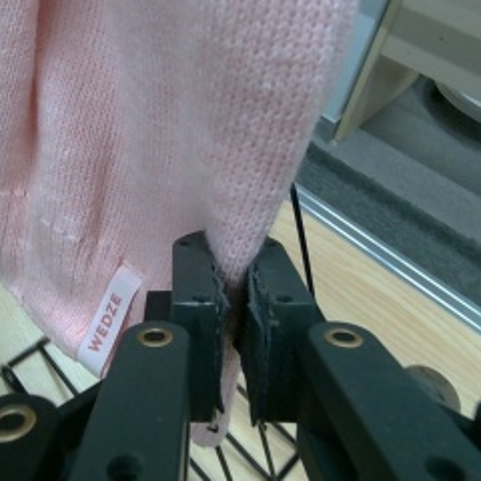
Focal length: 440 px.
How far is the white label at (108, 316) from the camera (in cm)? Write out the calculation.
Physical span ≈ 4.2 cm
Edge pixels: (87, 367), (129, 271)
Span in pixels = √((129 - 87)² + (367 - 271)²) = 105 px
Distance from the camera = focal length × physical span / span in pixels = 440 × 4.2 / 105 = 17.6 cm
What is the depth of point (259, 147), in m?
0.085
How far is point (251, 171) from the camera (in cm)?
8.7
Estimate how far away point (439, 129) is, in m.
1.545
